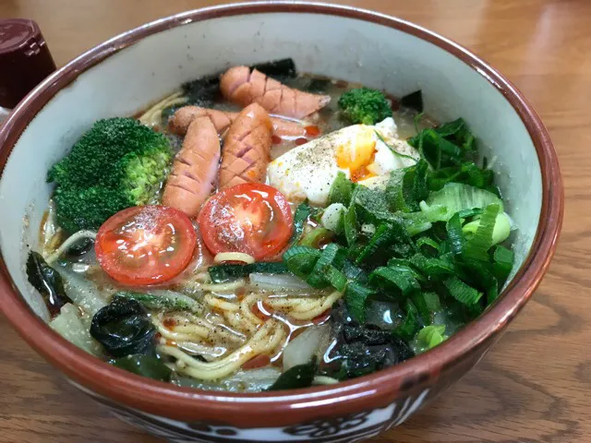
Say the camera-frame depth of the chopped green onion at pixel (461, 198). From the lens, the chopped green onion at pixel (461, 198) is about 297 millimeters away.
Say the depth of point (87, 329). From the lens, point (87, 329) is about 273 millimeters away.
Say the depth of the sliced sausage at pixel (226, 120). From the lens, the sliced sausage at pixel (226, 120) is about 348 millimeters away.
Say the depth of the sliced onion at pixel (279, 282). From the lens, the sliced onion at pixel (279, 282) is about 290 millimeters away.
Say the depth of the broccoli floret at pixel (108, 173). From the lens, the broccoli floret at pixel (108, 173) is about 313 millimeters away.
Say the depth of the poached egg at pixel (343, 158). From the lens, the poached egg at pixel (343, 158) is about 326 millimeters away.
